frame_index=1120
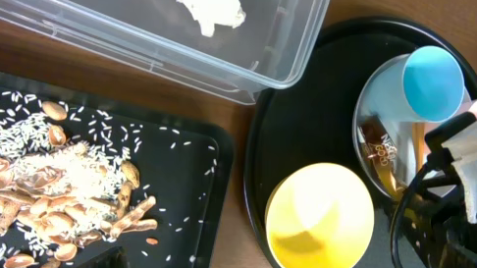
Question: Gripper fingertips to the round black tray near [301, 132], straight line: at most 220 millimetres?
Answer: no

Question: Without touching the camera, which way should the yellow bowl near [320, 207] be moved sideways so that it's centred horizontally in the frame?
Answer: left

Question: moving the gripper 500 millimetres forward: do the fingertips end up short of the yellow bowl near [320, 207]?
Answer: no

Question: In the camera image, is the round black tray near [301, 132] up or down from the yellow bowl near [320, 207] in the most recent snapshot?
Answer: up

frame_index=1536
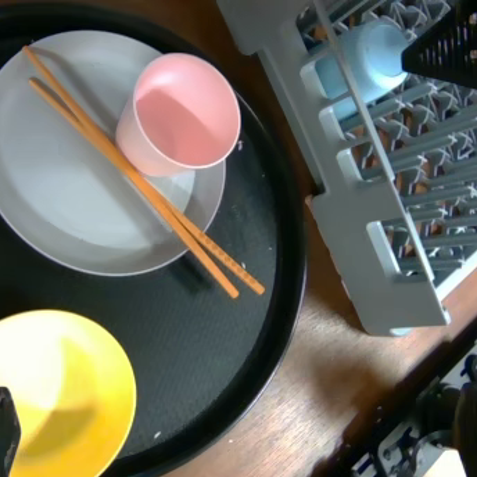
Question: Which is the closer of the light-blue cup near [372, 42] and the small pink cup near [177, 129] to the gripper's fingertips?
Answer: small pink cup

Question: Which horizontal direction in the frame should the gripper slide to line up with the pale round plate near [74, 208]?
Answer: left

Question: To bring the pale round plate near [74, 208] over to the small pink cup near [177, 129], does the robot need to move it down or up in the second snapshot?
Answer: up

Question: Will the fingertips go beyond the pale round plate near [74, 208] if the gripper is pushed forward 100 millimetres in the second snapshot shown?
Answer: no

